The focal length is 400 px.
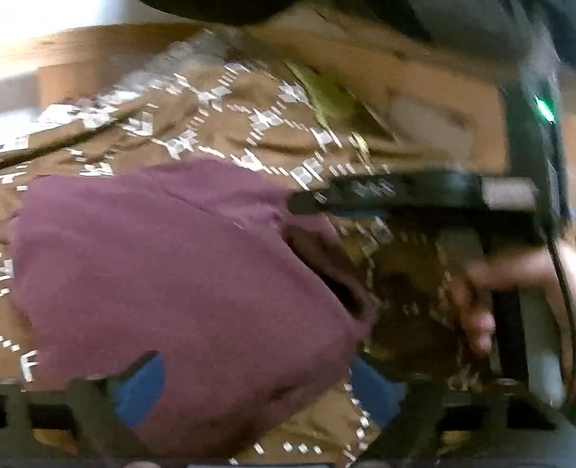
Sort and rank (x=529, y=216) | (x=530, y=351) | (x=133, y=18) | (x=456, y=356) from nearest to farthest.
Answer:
(x=529, y=216)
(x=530, y=351)
(x=456, y=356)
(x=133, y=18)

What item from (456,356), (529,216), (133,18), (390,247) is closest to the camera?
(529,216)

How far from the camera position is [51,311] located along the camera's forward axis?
8.37 inches

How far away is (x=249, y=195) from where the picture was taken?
32.4 cm

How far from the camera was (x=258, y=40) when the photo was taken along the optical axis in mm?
559

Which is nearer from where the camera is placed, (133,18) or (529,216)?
(529,216)

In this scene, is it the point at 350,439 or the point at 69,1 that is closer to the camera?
the point at 350,439

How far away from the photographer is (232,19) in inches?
17.16

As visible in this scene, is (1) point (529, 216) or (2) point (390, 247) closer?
(1) point (529, 216)

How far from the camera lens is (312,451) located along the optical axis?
0.214m

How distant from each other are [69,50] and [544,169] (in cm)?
59.7

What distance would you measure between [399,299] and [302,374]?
10.9 cm

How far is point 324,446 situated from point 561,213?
194mm

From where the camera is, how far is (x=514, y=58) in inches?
13.90

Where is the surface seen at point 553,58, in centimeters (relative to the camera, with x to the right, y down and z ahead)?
(29.7, -19.8, 33.1)

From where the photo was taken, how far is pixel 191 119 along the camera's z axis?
0.429 meters

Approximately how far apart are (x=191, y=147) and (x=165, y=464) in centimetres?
38.4

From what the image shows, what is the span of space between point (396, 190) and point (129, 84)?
1.467ft

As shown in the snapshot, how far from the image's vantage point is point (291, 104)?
46.3 cm

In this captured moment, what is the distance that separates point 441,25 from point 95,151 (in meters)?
0.410

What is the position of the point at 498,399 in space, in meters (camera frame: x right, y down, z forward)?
(0.052, 0.038, 0.079)

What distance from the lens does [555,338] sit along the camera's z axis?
0.198 meters

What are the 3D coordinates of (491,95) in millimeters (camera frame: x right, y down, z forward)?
(259, -177, 429)
